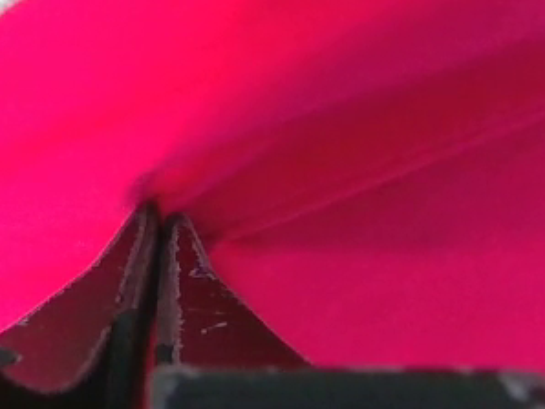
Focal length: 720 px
Need the farther of the point at (245, 64) and the point at (63, 282) from the camera. Tell me briefly.
Answer:
Looks like the point at (63, 282).
What's the camera's distance to the point at (68, 331) (cm)? Tell me briefly.
Answer:
8.4 centimeters from the camera.
Between the point at (68, 331) and the point at (245, 64), how far is it (cm)? Tell me briefly.
Answer:
It comes to 6.8 centimeters.
When you look at this picture and think about how far things are from the camera, which would you say is nearer, the point at (379, 134) or the point at (61, 302)? Tell me briefly.
Answer:
the point at (61, 302)
Estimate the camera's range to the point at (527, 170). (in cm) Tell me briefly.
Answer:
That's 14.7 centimeters.
How far is it from the point at (63, 282) over to the point at (379, 134) (cm)? Tell me briefly.
Answer:
Estimated: 8.0 centimeters.
